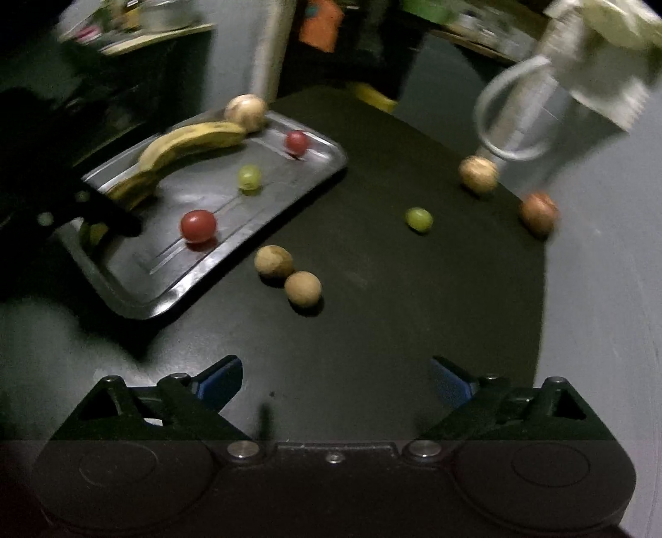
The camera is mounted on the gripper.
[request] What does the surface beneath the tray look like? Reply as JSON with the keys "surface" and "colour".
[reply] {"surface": "tabletop", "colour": "dark"}
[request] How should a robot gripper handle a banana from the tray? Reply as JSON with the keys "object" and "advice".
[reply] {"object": "banana", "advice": "Grip it gently around the middle and lift slowly so it does not bruise."}
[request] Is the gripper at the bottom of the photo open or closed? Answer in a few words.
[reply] It is open.
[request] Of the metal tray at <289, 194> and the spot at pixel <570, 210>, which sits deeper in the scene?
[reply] the spot at pixel <570, 210>
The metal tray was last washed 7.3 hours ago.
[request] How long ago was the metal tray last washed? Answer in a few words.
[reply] 7.3 hours ago
